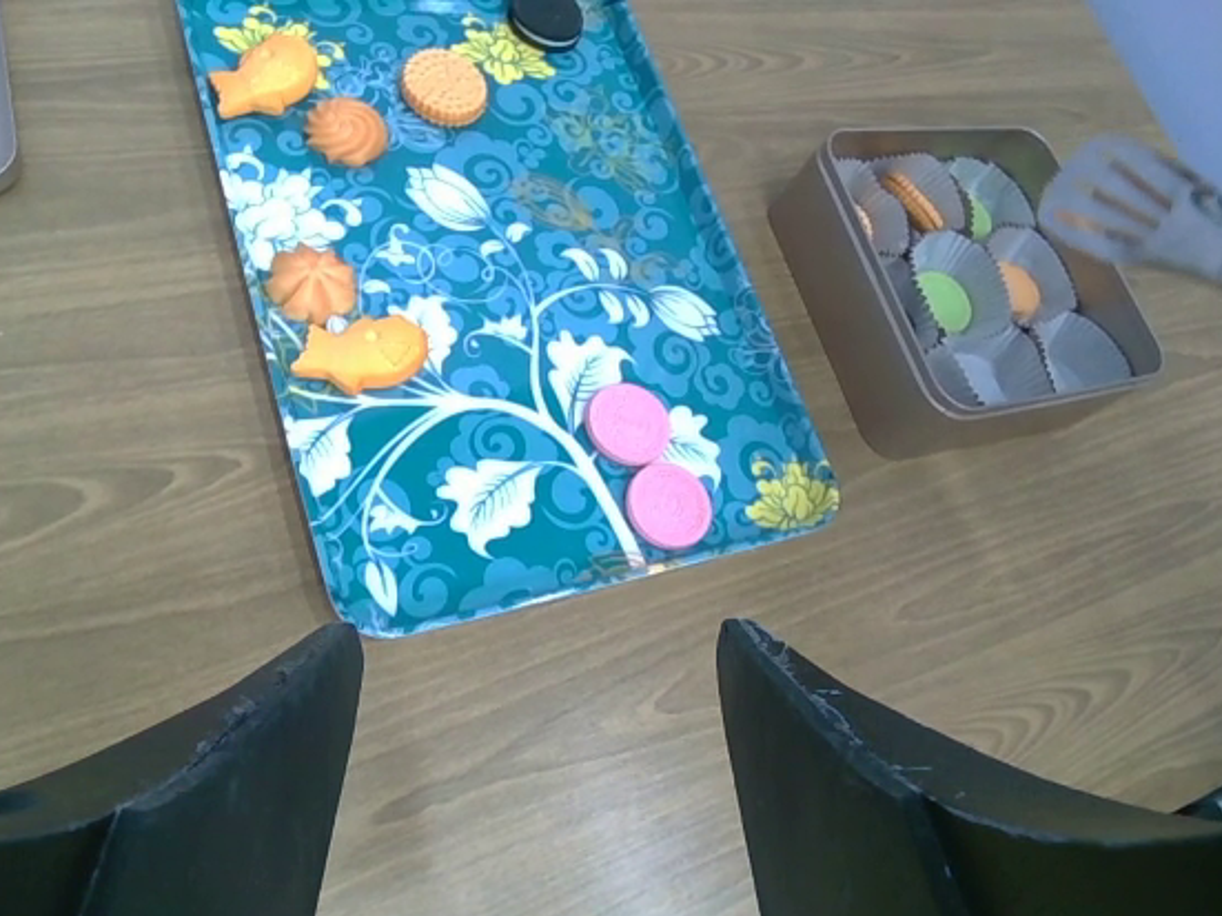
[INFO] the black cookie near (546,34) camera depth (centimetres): 50
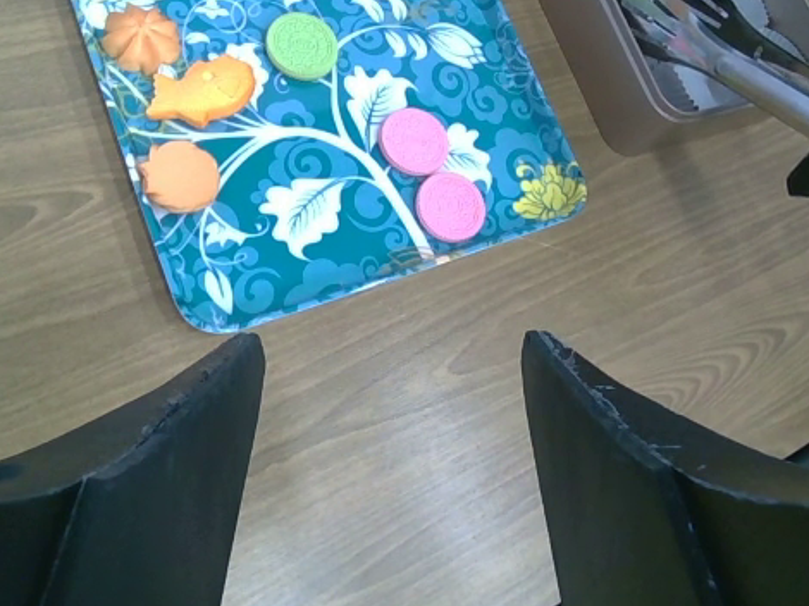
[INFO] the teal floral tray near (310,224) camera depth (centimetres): 38
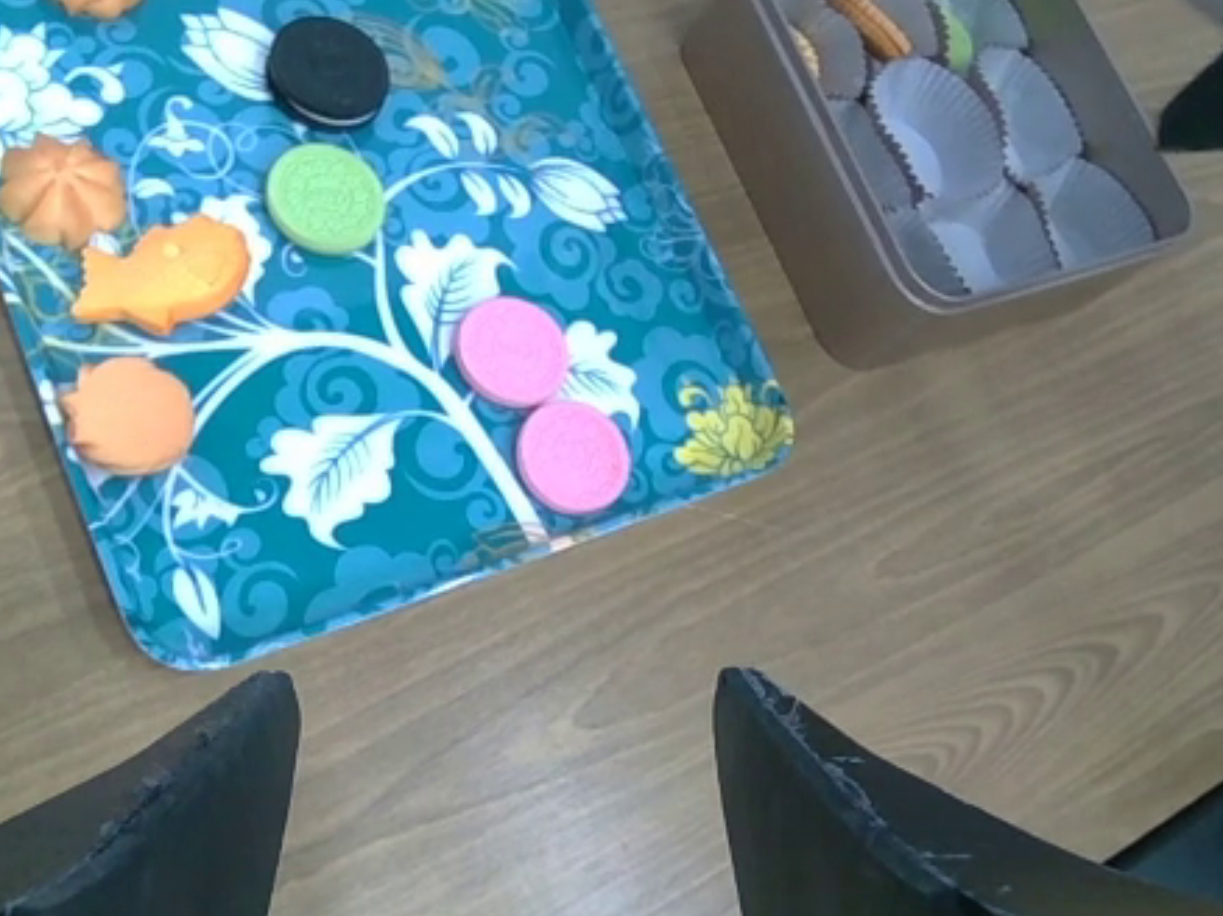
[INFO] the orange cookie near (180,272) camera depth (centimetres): 37
